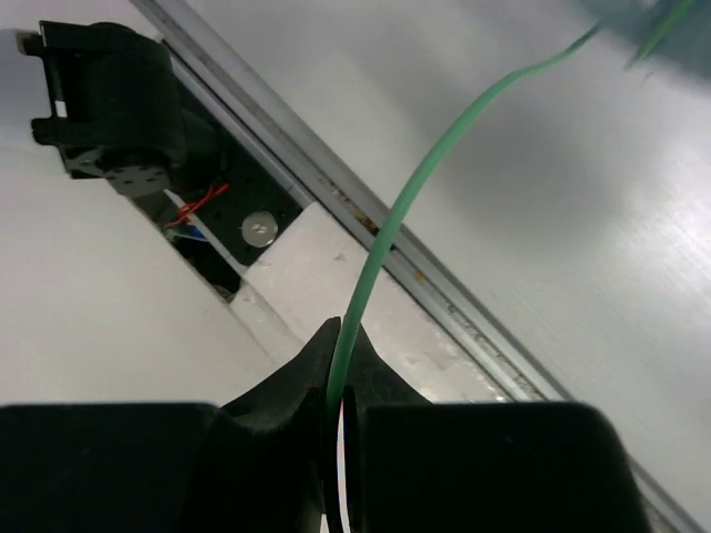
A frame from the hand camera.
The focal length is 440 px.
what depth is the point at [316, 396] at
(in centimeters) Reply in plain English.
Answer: I'd estimate 8.1 cm.
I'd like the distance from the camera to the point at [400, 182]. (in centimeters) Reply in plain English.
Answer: It's 34.0 cm away.
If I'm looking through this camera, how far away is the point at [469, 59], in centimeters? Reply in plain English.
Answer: I'd estimate 32.7 cm.
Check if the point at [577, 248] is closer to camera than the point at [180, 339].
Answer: yes
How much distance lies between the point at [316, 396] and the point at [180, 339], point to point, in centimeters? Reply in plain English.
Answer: Just about 34.0 cm.
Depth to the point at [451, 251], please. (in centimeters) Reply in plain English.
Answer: Somewhere near 33.3 cm.
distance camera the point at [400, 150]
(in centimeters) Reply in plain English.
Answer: The point at [400, 150] sits about 34.0 cm away.
